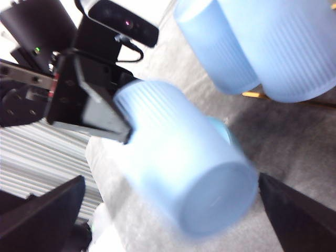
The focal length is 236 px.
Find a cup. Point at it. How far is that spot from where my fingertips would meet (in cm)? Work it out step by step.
Where the fingertips would meet: pixel (174, 182), depth ≈ 12.3 cm
Cup: pixel (178, 168), depth ≈ 14.6 cm
Forward = object depth − fingertip depth = 14.6 − 12.3 = 2.3 cm
Right of the fingertips ≈ 0.3 cm
Down from the fingertips ≈ -0.3 cm
Total distance = √(forward² + right² + down²) = √(2.3² + 0.3² + (-0.3)²) = 2.3 cm
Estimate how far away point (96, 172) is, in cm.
63.9
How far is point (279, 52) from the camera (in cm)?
18.4
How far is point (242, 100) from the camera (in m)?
0.329
